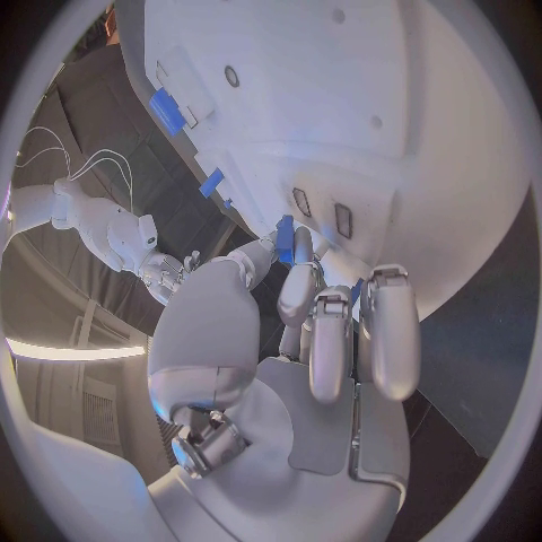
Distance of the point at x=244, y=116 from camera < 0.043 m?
no

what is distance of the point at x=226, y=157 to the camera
166 mm

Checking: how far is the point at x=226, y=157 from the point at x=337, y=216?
151 mm

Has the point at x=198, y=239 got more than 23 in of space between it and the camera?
yes

